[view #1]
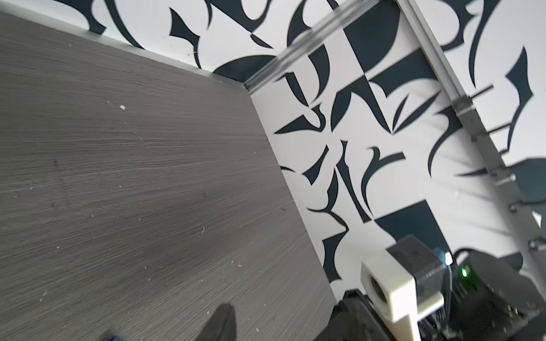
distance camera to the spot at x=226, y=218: 0.49 m
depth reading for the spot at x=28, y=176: 0.29 m
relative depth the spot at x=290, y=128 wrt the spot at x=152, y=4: 0.33 m
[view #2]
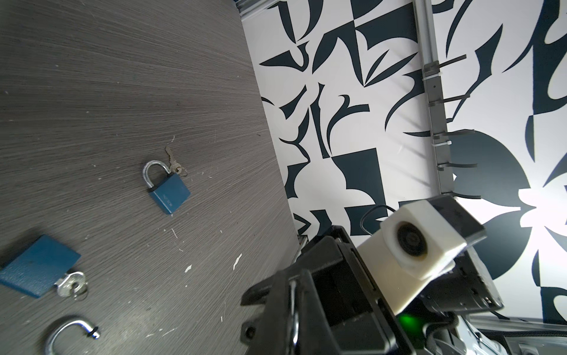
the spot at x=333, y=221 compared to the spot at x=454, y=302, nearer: the spot at x=454, y=302
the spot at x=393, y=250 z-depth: 0.13 m
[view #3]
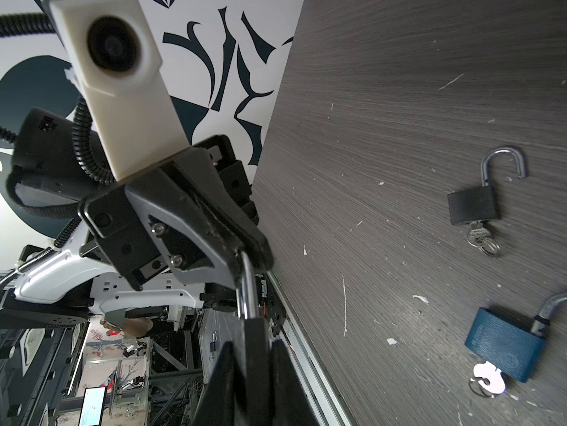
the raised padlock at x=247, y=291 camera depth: 0.09 m
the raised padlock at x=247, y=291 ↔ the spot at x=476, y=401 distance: 0.26 m
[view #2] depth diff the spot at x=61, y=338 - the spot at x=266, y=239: -0.32 m
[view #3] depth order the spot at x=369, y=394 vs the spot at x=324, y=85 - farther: the spot at x=324, y=85
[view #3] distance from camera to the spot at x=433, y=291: 0.26 m
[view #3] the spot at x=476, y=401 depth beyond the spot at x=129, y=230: 0.10 m
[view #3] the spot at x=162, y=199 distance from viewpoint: 0.11 m
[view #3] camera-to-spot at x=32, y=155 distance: 0.14 m
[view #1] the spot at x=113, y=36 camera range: 0.48 m
